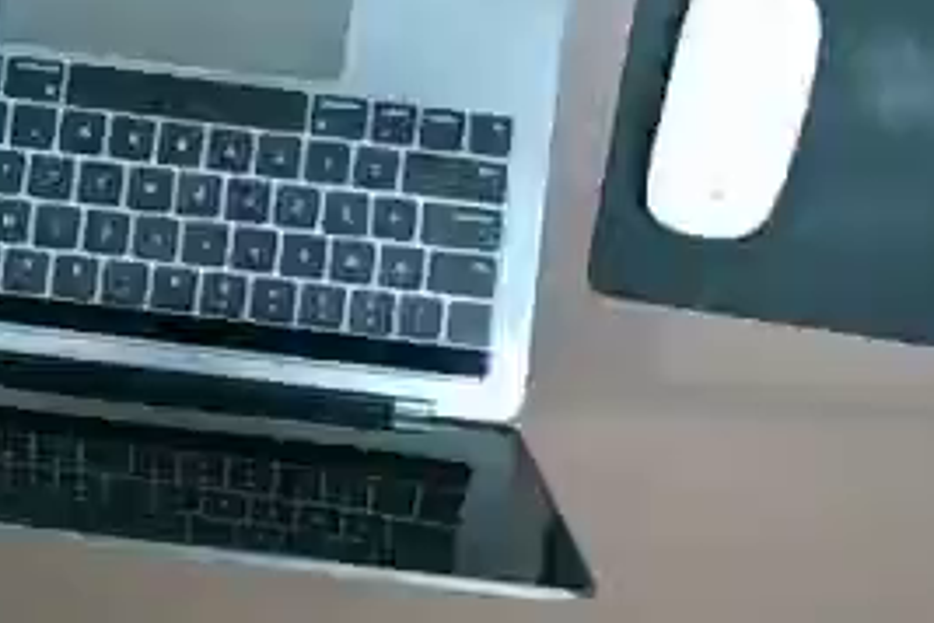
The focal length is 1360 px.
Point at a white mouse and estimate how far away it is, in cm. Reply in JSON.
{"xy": [746, 61], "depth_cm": 55.3}
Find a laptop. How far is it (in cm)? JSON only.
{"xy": [148, 194], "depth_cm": 51.6}
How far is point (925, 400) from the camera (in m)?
0.61
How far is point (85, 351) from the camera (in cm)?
51.2
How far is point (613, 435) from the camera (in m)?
0.61
